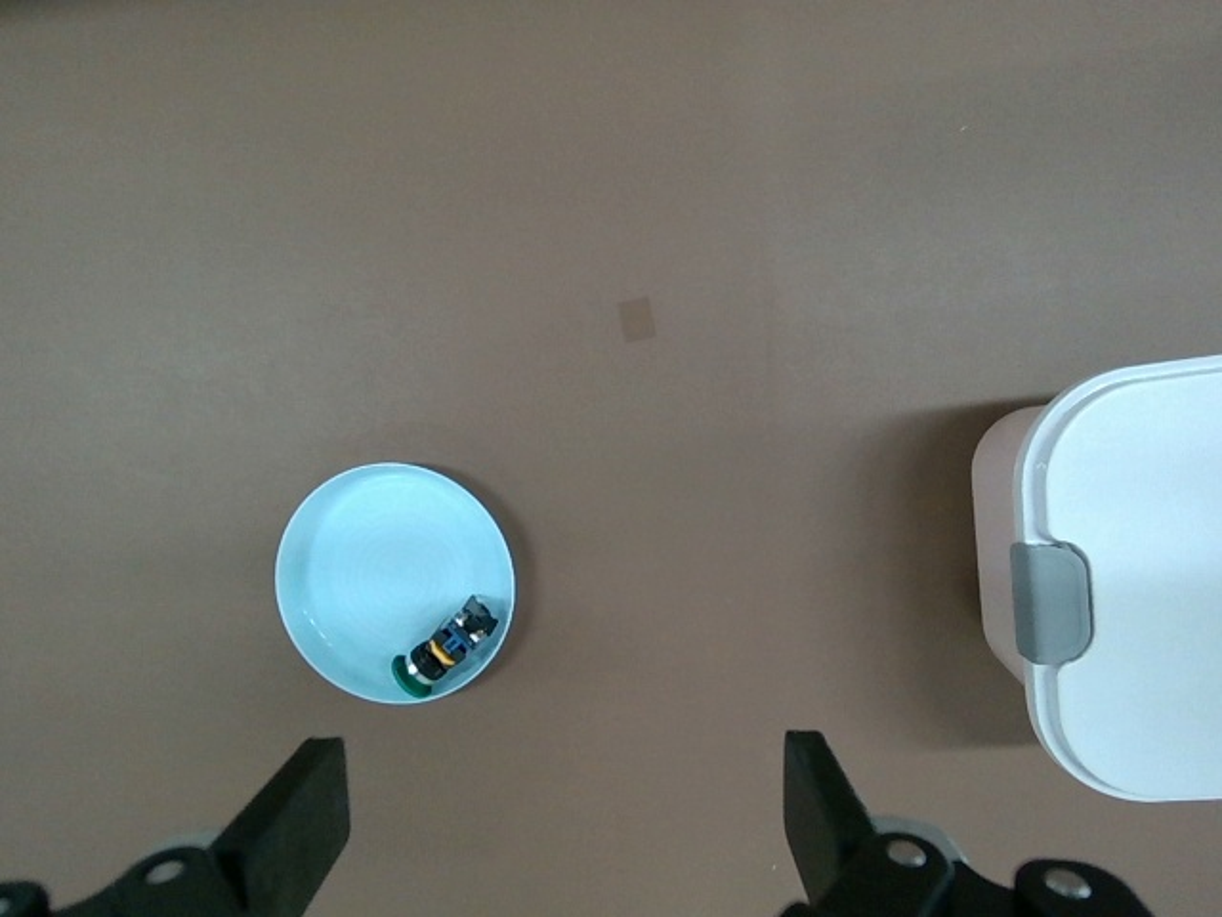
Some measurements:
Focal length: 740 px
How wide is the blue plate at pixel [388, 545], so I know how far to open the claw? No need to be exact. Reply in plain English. Approximately 0.19m.
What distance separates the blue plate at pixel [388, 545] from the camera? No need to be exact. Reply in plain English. The blue plate at pixel [388, 545] sits about 0.57m away.
